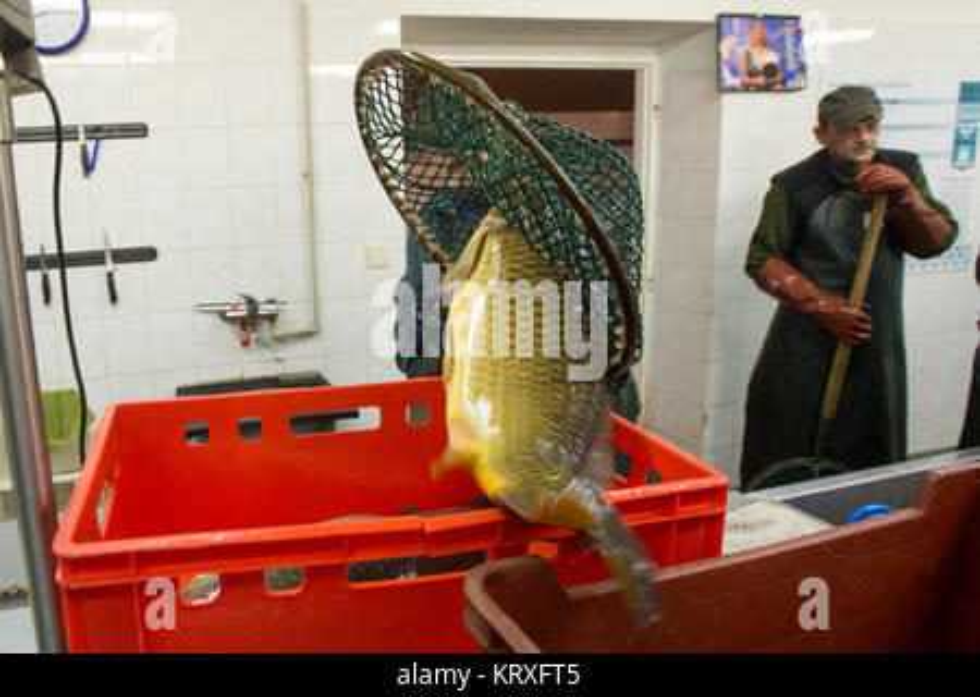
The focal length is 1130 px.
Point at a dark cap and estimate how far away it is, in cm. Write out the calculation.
Pixel: (848, 105)
Endpoints: (817, 112), (878, 101)
Size in the image = √((878 − 817)² + (112 − 101)²) = 62 px
Actual size ≈ 15.4 cm
Distance = focal length × actual size ÷ size in the image = 1130 × 15.4 ÷ 62 = 280.7 cm
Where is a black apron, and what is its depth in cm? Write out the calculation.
Pixel: (815, 349)
Endpoints: (822, 456), (854, 190)
Size in the image = √((854 − 822)² + (456 − 190)²) = 268 px
Actual size ≈ 70.5 cm
Distance = focal length × actual size ÷ size in the image = 1130 × 70.5 ÷ 268 = 297.3 cm
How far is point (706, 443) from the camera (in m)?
3.558
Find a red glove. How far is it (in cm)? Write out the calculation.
Pixel: (815, 301)
Endpoints: (761, 268), (870, 336)
Size in the image = √((870 − 761)² + (336 − 268)²) = 128 px
Actual size ≈ 32.9 cm
Distance = focal length × actual size ÷ size in the image = 1130 × 32.9 ÷ 128 = 290.4 cm
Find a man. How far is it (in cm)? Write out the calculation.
Pixel: (824, 284)
Endpoints: (811, 454), (867, 88)
Size in the image = √((867 − 811)² + (454 − 88)²) = 370 px
Actual size ≈ 96.8 cm
Distance = focal length × actual size ÷ size in the image = 1130 × 96.8 ÷ 370 = 295.6 cm
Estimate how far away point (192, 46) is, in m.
2.858
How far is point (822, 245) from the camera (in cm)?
294.3
